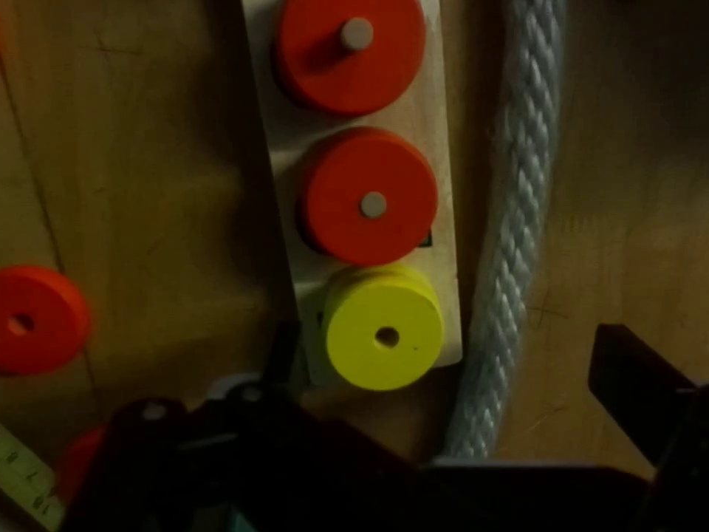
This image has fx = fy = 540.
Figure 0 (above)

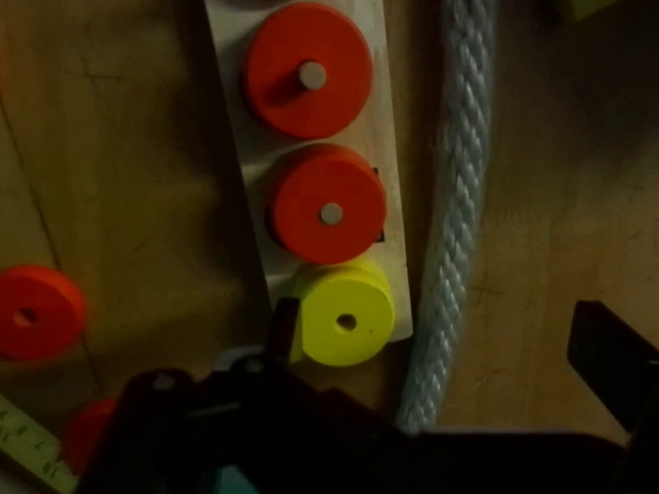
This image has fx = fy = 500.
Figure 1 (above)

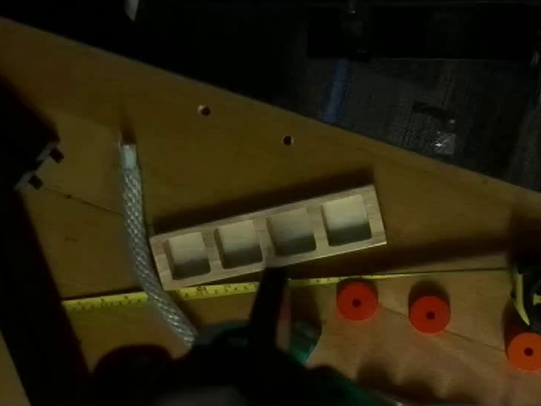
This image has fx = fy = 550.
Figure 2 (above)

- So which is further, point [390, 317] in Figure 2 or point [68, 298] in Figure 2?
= point [68, 298] in Figure 2
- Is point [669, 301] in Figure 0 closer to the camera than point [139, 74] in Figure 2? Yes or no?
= yes
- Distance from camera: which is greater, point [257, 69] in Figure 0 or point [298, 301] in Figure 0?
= point [298, 301] in Figure 0
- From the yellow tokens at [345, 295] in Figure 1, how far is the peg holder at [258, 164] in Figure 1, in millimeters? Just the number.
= 53
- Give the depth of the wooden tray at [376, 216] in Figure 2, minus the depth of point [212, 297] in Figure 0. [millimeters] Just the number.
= 292
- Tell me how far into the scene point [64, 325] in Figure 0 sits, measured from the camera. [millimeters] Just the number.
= 173
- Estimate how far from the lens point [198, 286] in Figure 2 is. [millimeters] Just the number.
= 545
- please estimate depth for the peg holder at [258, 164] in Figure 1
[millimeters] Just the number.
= 170
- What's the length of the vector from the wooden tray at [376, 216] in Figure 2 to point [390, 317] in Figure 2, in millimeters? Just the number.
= 97
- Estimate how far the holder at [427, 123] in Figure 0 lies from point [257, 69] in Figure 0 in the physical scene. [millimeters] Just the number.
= 51
